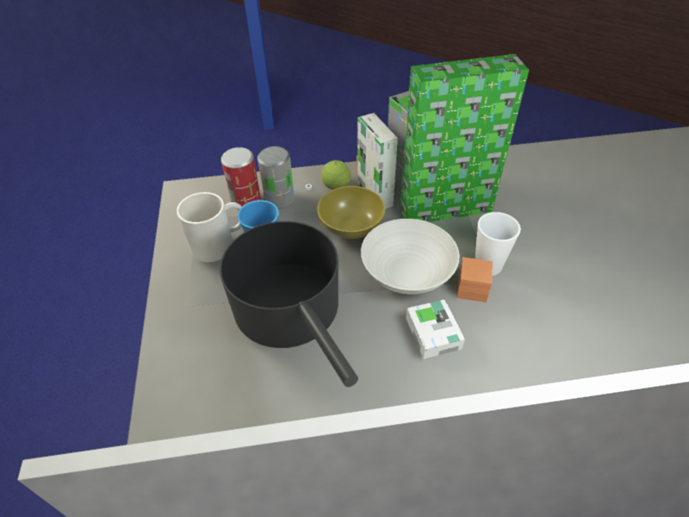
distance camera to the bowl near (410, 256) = 103.5 cm
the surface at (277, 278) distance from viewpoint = 100.2 cm
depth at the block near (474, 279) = 92.7 cm
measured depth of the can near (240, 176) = 107.0 cm
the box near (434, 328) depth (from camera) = 88.6 cm
